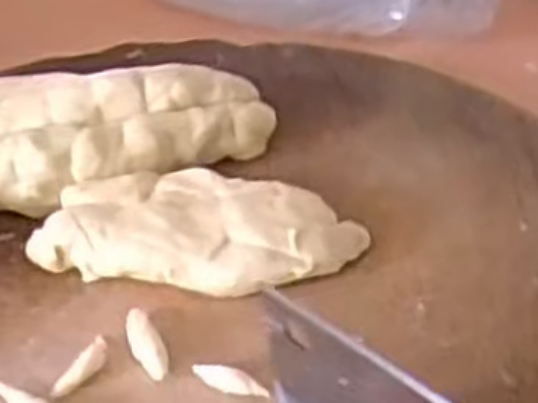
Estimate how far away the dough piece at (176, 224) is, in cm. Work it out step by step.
Endpoints: (48, 216), (365, 253)
Physical size ≈ 11.5 cm
Size in pixels = √((365 − 48)² + (253 − 216)²) = 319 px
Focal length ≈ 1070 px
Distance from the camera = focal length × physical size / size in pixels = 1070 × 11.5 / 319 = 38.6 cm
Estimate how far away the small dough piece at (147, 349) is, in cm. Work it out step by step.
Endpoints: (130, 309), (162, 380)
Physical size ≈ 2.6 cm
Size in pixels = √((162 − 130)² + (380 − 309)²) = 78 px
Distance from the camera = focal length × physical size / size in pixels = 1070 × 2.6 / 78 = 35.7 cm
